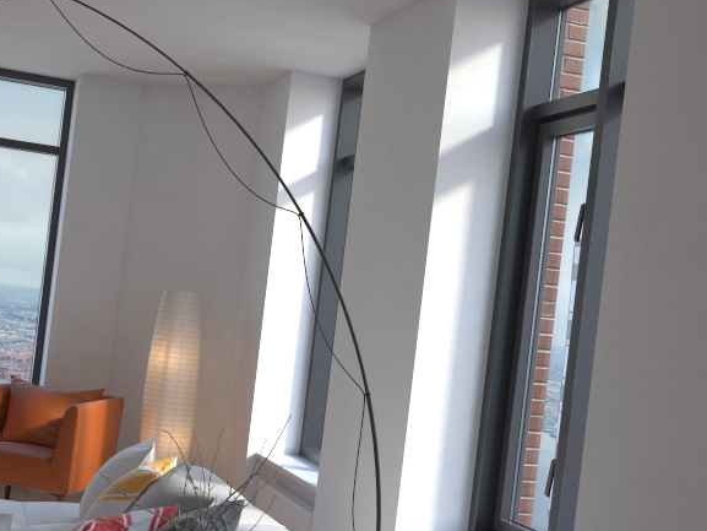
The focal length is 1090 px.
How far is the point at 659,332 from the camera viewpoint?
10.2ft

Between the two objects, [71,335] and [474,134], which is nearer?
[474,134]

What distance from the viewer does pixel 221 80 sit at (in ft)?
24.2

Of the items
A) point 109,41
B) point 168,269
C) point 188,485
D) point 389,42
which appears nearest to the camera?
point 188,485

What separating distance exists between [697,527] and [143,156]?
566 cm

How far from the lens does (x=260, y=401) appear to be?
6.74 metres

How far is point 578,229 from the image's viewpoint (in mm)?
4227

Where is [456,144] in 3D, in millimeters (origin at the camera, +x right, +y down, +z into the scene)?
(435, -515, 4675)

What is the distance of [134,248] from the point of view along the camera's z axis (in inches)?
305

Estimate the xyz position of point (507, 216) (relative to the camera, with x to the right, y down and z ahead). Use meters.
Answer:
(0.66, -0.21, 4.72)

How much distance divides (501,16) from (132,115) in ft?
12.4

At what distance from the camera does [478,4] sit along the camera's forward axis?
4709 millimetres

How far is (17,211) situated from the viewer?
7.95 m

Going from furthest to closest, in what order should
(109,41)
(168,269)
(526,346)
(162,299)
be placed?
(168,269), (162,299), (109,41), (526,346)

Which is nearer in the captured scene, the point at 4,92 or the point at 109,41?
the point at 109,41

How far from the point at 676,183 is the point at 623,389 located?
2.02ft

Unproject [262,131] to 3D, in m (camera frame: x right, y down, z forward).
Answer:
(-0.61, -0.89, 7.29)

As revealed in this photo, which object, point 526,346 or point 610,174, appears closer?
point 610,174

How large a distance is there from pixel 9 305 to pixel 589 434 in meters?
5.63

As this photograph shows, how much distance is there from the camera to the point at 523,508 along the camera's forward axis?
4531 mm

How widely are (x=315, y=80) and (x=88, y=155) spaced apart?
1871 mm

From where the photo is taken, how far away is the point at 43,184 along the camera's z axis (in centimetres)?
802

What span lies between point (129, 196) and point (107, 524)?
478 centimetres
